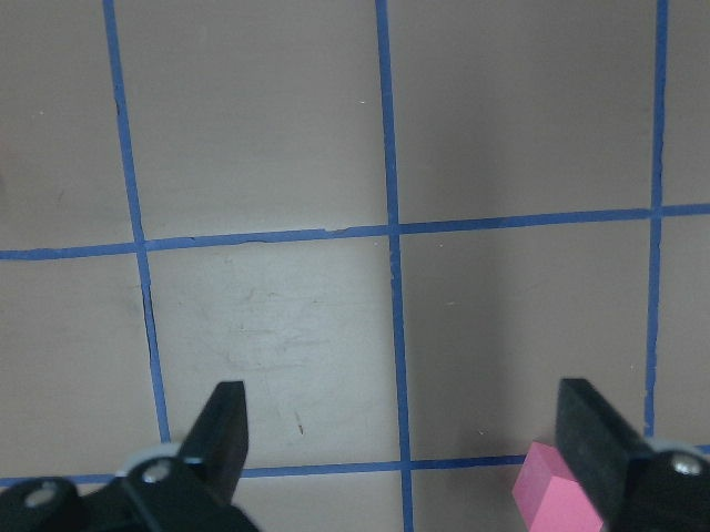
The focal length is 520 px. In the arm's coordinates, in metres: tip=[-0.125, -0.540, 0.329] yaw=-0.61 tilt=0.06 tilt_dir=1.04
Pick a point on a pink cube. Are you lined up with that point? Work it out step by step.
Pink cube: pixel (553, 503)
Spot straight below the gripper: (386, 255)
Offset right in the picture ≈ 0.142 m
Offset up in the picture ≈ -0.212 m
Picture right, in the arm's axes = (cos(yaw), sin(yaw)) = (cos(-0.61), sin(-0.61)) = (0.820, -0.573)
Picture up, in the arm's axes = (-sin(yaw), cos(yaw)) = (0.573, 0.820)
Move = offset right × picture right + offset up × picture up = 0.142 × (0.820, -0.573) + (-0.212) × (0.573, 0.820) = (-0.005, -0.255) m
Goal = tip + move = (-0.125, -0.540) + (-0.005, -0.255) = (-0.130, -0.795) m
Distance to move = √((-0.005)² + (-0.255)²) = 0.255 m
Lined up (within 0.02 m)? 0.255 ≥ 0.02, so no
